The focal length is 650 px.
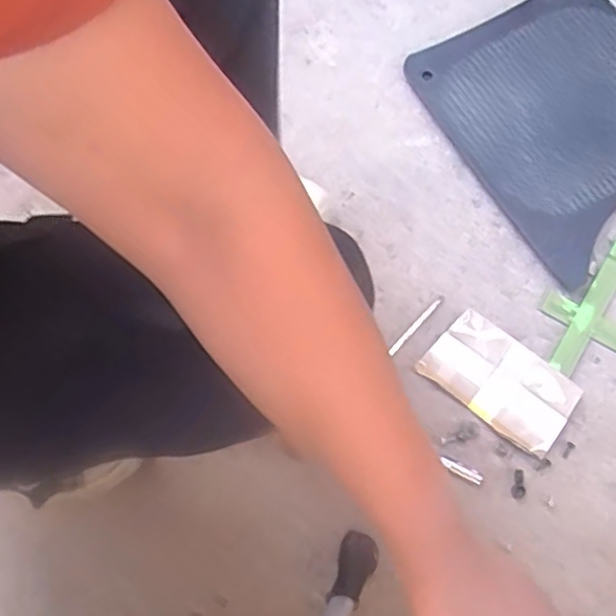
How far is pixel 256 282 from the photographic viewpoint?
0.30 meters

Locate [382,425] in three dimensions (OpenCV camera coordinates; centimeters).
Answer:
(3.9, 6.1, 32.4)

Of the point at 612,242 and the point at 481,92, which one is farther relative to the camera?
the point at 481,92

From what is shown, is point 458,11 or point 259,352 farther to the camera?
point 458,11

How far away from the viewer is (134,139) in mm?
254

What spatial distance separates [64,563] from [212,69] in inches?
24.66

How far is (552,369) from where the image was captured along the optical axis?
27.27 inches

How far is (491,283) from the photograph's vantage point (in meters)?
0.76

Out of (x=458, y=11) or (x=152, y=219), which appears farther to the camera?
(x=458, y=11)

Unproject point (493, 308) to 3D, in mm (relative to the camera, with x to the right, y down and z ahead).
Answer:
(225, 2, 747)

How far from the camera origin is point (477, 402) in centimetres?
70.9

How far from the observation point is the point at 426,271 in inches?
30.57

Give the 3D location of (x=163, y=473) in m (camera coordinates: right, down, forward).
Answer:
(-0.153, 0.186, 0.746)

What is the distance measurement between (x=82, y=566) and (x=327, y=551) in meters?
0.26

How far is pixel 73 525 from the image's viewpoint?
74.0 cm

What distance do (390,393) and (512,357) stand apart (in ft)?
1.42

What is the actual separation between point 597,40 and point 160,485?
789 millimetres

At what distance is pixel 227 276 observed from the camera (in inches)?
11.79

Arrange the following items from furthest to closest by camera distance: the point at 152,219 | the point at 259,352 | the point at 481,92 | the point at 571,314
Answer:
1. the point at 481,92
2. the point at 571,314
3. the point at 259,352
4. the point at 152,219

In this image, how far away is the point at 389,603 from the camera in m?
0.66

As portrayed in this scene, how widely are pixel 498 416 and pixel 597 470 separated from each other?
0.13 meters

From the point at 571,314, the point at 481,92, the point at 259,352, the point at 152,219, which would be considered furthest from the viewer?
the point at 481,92

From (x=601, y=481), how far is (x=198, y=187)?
583 millimetres
